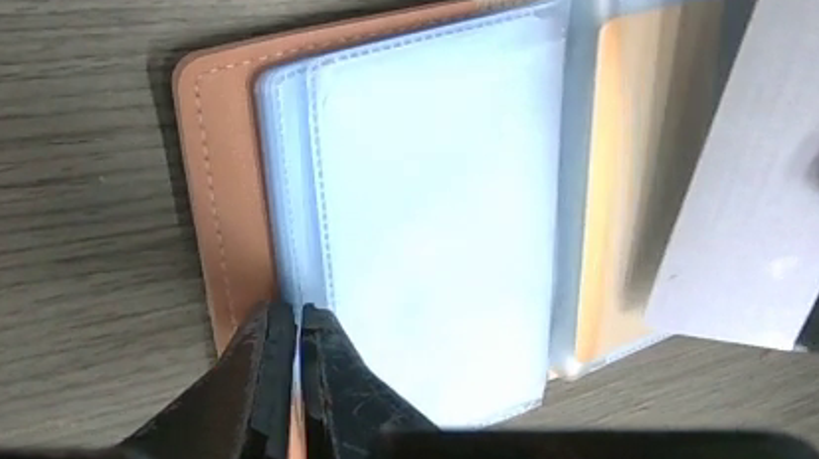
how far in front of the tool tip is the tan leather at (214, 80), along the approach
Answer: About 2.1 centimetres
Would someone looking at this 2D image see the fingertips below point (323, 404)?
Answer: No
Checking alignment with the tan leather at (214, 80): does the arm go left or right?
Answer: Left
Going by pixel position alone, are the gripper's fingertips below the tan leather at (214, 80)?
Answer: Yes
